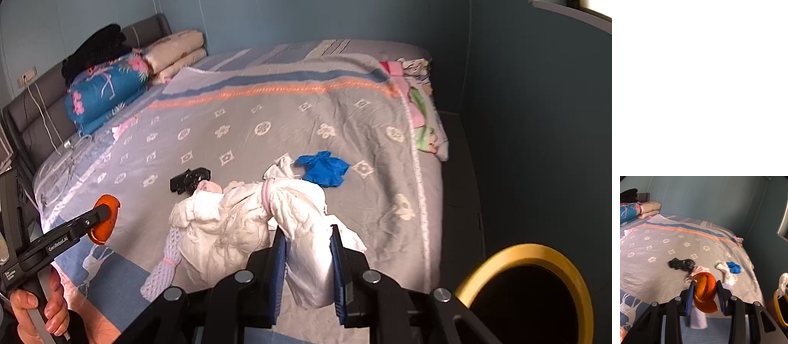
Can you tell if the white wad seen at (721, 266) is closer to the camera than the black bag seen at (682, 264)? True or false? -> False.
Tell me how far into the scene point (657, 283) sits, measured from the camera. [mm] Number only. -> 263
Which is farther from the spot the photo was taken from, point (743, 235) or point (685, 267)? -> point (743, 235)
